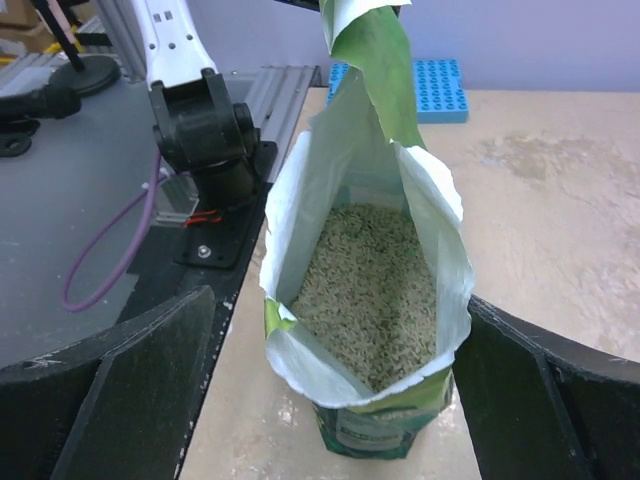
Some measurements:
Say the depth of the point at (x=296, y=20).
581 millimeters from the camera.

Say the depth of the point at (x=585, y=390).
63 millimeters from the camera.

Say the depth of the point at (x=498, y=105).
540 millimeters from the camera.

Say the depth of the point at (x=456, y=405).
313 millimeters from the camera.

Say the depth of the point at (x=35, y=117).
586 millimeters from the camera.

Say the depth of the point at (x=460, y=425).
304 millimeters from the camera.

